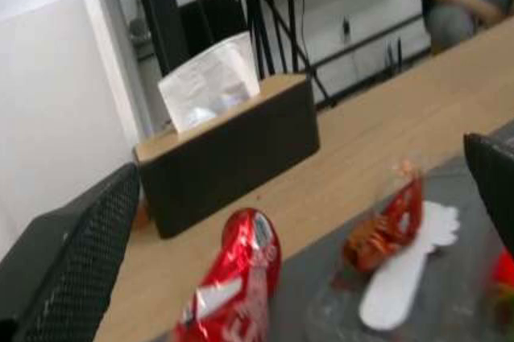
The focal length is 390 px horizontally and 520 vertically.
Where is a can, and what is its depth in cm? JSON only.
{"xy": [226, 318], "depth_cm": 25.4}
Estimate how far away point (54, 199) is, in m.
0.52
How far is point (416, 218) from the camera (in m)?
0.31
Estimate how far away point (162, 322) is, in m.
0.35
